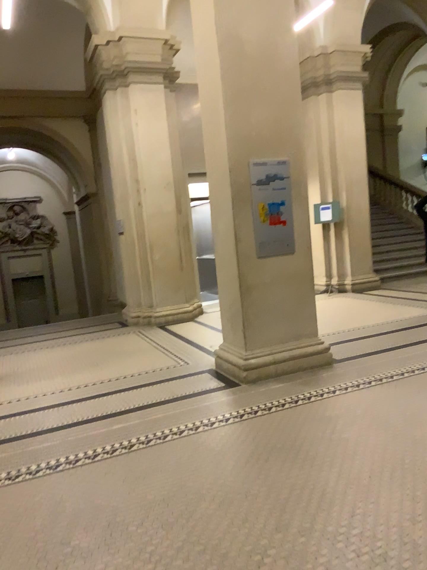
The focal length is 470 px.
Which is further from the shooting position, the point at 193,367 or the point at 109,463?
the point at 193,367

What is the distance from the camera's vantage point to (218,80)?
4.28 metres

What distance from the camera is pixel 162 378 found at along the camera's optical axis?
474 centimetres

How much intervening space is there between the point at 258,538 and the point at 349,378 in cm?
234

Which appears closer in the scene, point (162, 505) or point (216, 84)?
point (162, 505)

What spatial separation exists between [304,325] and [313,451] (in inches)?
74.7

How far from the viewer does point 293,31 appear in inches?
176

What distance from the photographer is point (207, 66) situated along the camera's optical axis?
14.1ft

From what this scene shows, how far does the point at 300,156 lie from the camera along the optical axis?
4.66 metres

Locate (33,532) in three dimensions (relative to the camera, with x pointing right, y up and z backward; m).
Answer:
(-0.91, -1.29, -2.41)

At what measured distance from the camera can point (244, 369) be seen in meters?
4.52

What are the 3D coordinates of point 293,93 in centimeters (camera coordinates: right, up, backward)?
(79, 179, -458)

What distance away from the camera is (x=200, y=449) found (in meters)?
3.17

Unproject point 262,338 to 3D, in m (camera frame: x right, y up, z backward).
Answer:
(0.48, -0.58, -4.56)

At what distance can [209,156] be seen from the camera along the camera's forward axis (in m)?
4.48

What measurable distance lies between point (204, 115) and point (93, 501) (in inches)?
131

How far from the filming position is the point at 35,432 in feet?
12.3

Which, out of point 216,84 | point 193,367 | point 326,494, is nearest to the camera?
point 326,494

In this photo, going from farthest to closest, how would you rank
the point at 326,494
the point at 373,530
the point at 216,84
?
the point at 216,84 → the point at 326,494 → the point at 373,530

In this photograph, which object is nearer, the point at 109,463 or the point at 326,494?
the point at 326,494

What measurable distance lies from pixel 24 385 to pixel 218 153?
3067 mm

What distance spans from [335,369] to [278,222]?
5.02 ft

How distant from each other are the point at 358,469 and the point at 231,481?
73 cm
